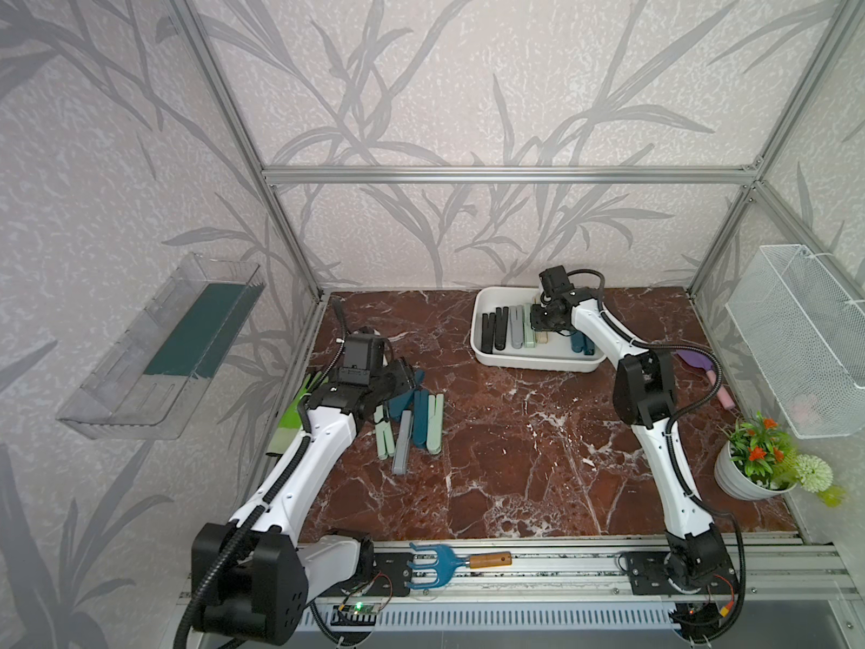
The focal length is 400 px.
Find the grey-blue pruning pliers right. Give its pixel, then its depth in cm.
(517, 315), 113.7 cm
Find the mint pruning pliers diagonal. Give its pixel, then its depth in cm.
(530, 337), 107.8 cm
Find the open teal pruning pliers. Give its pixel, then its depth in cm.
(418, 399), 96.8 cm
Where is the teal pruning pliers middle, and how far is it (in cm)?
(421, 397), 96.9 cm
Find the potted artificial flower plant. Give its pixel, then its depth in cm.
(757, 461), 74.1 cm
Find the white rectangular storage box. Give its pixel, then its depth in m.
(503, 335), 1.085 m
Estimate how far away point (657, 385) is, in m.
0.696
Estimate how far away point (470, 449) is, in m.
0.914
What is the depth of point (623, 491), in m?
0.853
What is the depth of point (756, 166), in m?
0.941
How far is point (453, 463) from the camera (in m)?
0.893
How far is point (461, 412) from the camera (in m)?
0.973
